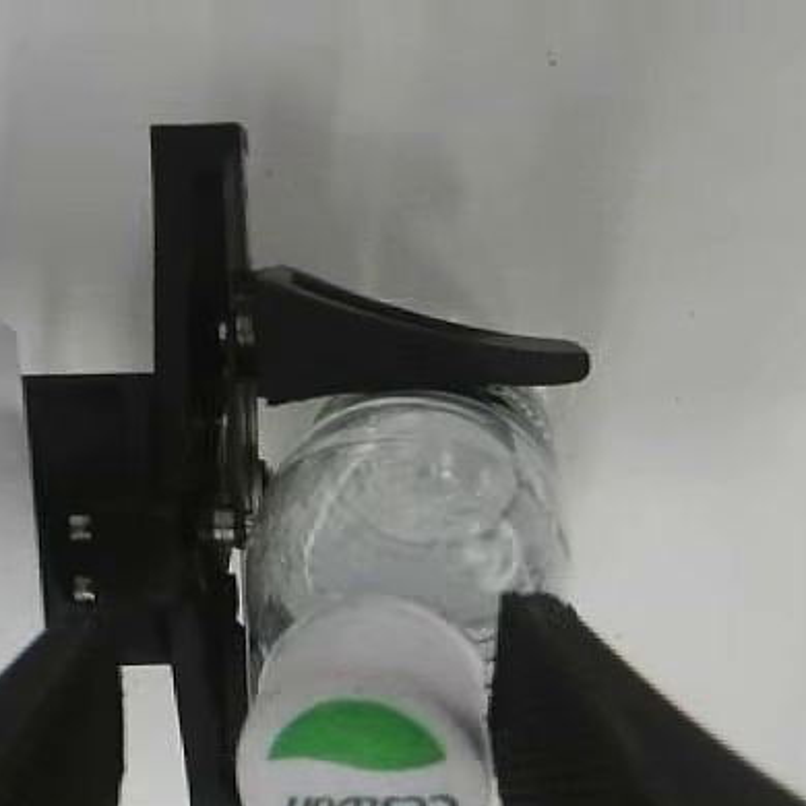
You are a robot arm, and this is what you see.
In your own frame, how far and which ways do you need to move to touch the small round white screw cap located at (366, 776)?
7 mm right, then 13 mm down, then 3 mm back
